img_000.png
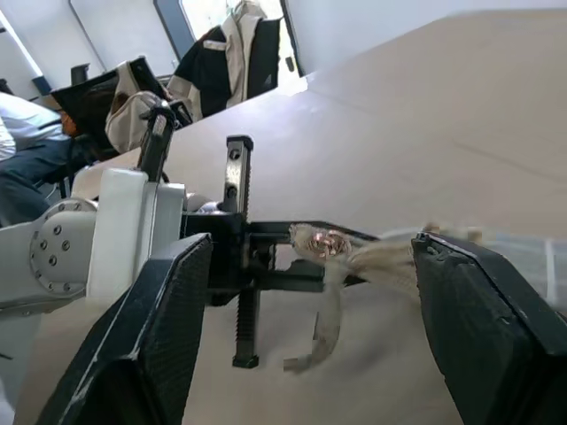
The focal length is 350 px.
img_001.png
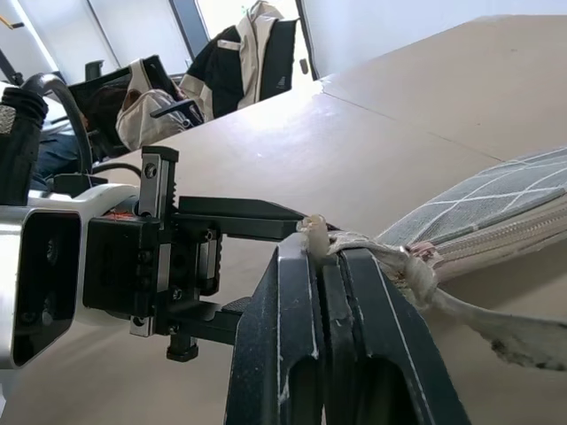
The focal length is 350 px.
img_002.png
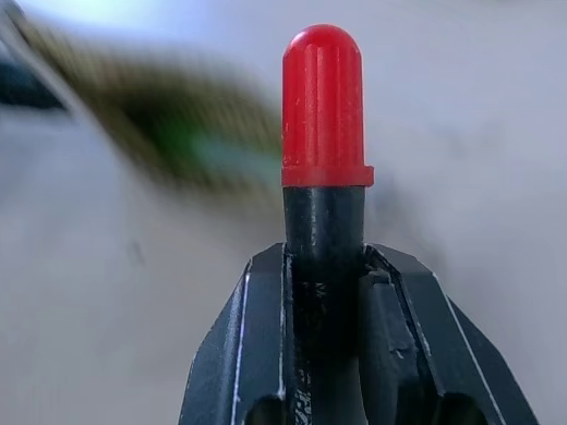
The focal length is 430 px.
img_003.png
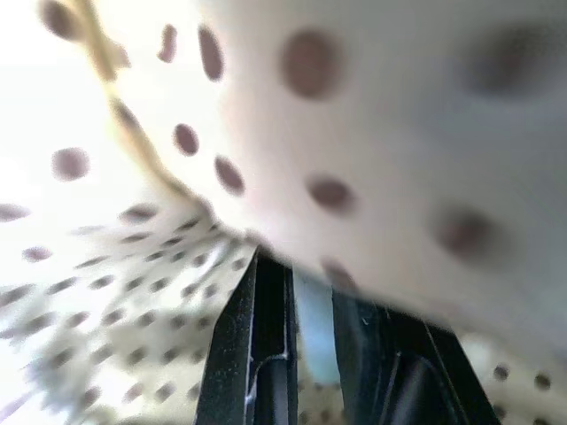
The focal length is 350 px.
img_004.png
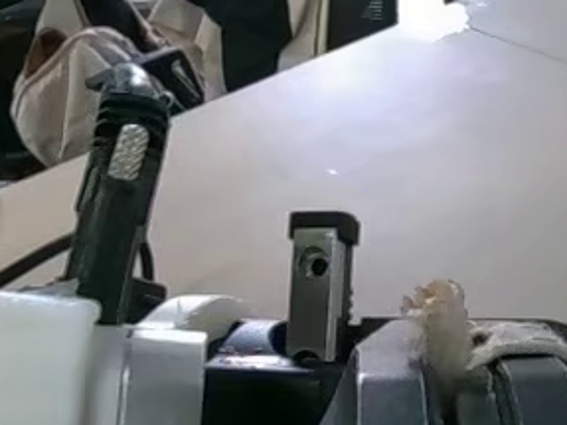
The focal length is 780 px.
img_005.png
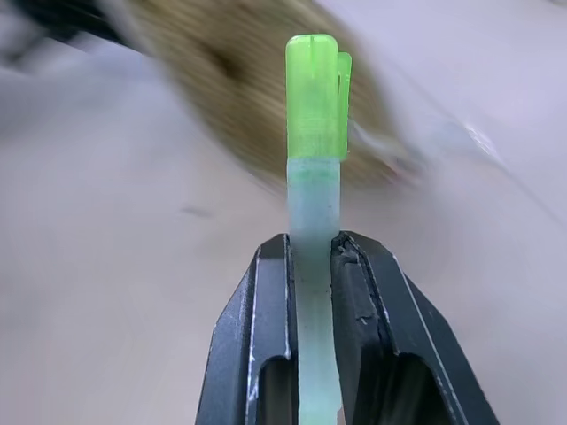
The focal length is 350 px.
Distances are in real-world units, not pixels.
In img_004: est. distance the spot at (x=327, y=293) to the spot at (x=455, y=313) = 0.051 m
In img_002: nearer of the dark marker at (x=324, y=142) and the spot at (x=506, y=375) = The spot at (x=506, y=375)
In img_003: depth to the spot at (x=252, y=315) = 0.067 m
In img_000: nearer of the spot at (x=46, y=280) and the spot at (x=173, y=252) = The spot at (x=173, y=252)
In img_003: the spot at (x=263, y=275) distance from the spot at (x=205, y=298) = 0.044 m
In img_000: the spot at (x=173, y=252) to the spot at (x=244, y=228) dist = 0.078 m
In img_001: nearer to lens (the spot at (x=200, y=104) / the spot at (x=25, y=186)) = The spot at (x=25, y=186)
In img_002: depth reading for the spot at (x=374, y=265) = 0.089 m
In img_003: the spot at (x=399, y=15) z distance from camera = 0.053 m
